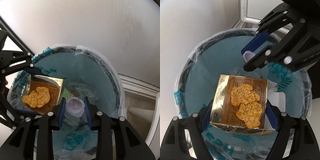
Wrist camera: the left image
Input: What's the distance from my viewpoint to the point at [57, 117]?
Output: 7.3 centimeters.
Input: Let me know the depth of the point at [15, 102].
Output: 14.5 centimeters.
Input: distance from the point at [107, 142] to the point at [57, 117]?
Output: 5.7 centimeters.
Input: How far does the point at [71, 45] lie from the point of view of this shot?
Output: 16.8 centimeters.
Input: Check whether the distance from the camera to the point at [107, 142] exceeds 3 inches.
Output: Nope.
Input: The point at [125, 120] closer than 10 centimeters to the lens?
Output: Yep.
